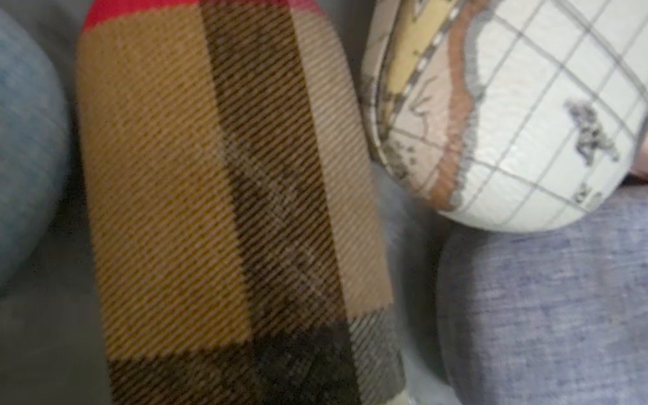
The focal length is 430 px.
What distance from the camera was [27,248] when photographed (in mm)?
73

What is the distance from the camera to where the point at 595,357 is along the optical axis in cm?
11.0

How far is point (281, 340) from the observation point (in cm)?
7.3

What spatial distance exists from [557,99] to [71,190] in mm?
104

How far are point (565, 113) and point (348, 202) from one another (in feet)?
0.142

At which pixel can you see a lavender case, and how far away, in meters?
[641, 313], 0.119 meters

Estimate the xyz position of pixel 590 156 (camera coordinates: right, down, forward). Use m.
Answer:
(0.051, -0.008, 0.092)

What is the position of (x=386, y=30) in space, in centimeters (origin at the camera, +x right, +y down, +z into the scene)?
(1.2, -3.3, 9.4)

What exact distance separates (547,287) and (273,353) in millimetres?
72

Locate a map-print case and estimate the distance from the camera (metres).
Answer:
(514,74), 0.085 metres

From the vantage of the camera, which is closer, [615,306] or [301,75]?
[301,75]

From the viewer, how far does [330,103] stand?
0.087 metres

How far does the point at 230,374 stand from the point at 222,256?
19 millimetres

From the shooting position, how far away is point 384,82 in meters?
0.090

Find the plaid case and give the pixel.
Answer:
(230, 198)

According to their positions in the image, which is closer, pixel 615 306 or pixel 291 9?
pixel 291 9

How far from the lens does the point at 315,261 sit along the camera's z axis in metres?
0.078

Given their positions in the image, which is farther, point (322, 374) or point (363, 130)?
point (363, 130)

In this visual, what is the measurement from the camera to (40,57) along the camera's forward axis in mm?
74

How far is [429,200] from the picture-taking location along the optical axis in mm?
95
